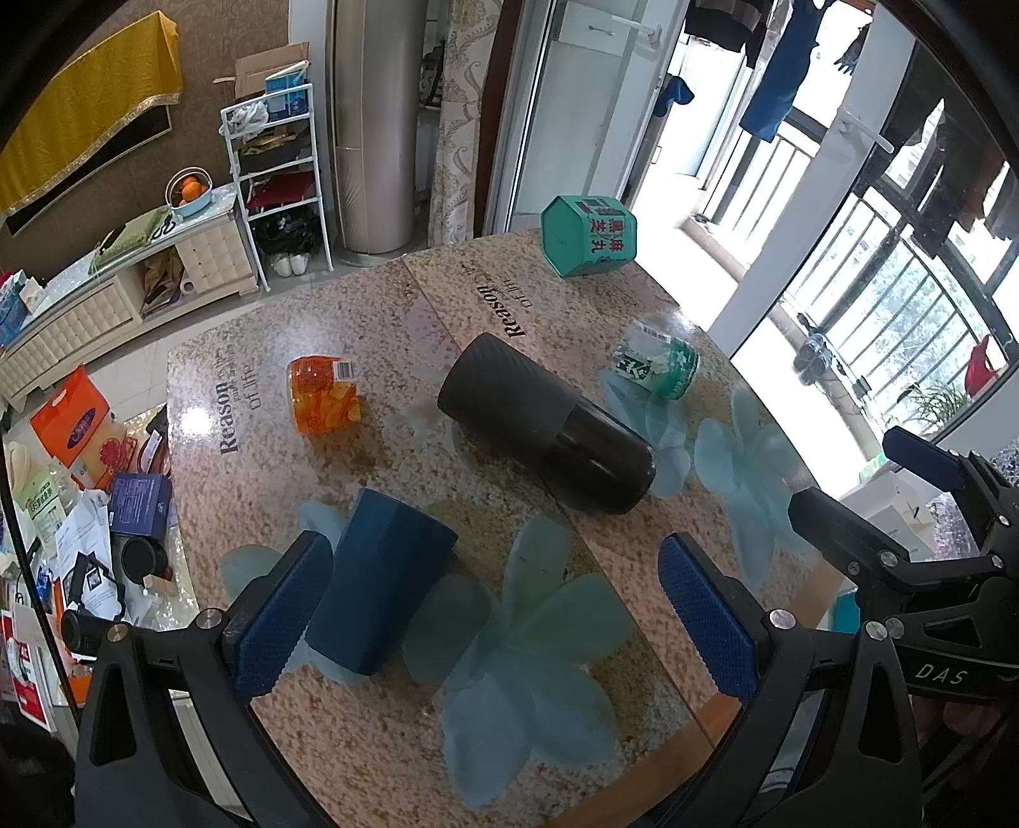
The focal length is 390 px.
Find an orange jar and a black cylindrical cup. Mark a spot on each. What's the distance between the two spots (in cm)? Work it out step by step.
Orange jar: pixel (322, 395), depth ≈ 28.2 cm
Black cylindrical cup: pixel (548, 424), depth ≈ 28.2 cm
Offset across the image ≈ 17.5 cm
Depth offset = 28.2 − 28.2 = 0.0 cm
Total distance = √(offset across the image² + depth offset²) = √(17.5² + 0.0²) = 17.5 cm
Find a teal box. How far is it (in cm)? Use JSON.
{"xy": [590, 236], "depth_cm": 41.2}
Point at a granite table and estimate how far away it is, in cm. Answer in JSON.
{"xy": [408, 319], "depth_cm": 40.7}
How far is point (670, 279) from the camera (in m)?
1.864
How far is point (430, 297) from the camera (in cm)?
42.8
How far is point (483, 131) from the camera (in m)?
1.181
